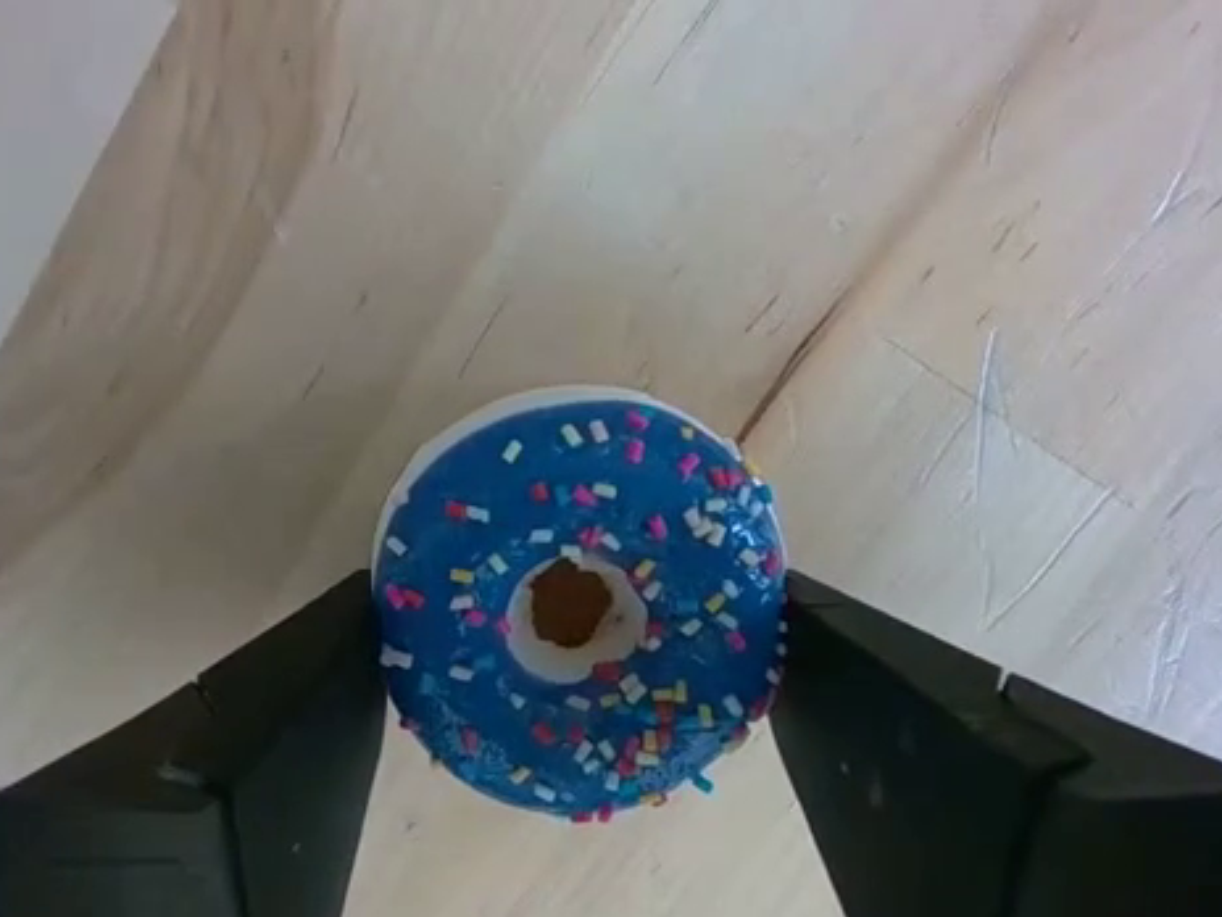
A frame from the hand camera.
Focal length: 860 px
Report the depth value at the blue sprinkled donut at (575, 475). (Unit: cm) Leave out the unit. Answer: 9
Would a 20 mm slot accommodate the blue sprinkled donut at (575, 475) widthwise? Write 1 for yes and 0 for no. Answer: 0
